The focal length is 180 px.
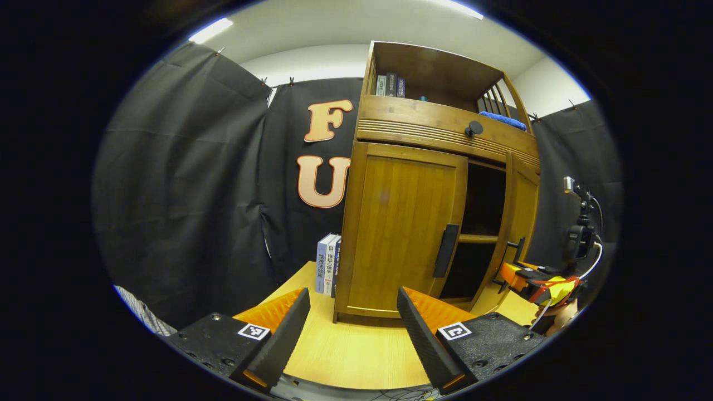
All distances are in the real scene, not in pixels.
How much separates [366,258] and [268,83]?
146.5 cm

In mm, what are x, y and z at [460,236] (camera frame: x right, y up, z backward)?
(261, -95, -372)

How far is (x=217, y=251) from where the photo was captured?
2.253 feet

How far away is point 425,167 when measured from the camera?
14.83 inches

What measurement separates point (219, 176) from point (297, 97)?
78.0 centimetres

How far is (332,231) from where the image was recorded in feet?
3.208

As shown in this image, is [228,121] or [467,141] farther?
[228,121]

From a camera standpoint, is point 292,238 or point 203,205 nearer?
point 203,205

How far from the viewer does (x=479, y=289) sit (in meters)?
0.362

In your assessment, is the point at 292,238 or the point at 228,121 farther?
the point at 292,238

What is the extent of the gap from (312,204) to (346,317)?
69.0 cm

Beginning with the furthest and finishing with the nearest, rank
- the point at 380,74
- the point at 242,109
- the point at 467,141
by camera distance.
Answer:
the point at 242,109 > the point at 380,74 > the point at 467,141

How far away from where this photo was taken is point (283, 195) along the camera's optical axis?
101.7cm

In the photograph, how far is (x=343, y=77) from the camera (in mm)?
950

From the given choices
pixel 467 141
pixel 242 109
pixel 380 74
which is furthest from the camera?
pixel 242 109

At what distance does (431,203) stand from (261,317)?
15.31 inches

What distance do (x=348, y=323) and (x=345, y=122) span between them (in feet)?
3.588

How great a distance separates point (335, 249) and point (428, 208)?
1.235ft

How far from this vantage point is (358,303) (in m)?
0.415

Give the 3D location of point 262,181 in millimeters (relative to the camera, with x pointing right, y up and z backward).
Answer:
(-559, 142, -985)

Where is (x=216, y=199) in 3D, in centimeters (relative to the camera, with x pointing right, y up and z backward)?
(-68.2, 1.8, -69.8)

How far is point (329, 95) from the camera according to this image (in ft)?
3.127

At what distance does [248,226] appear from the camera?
90.5 centimetres
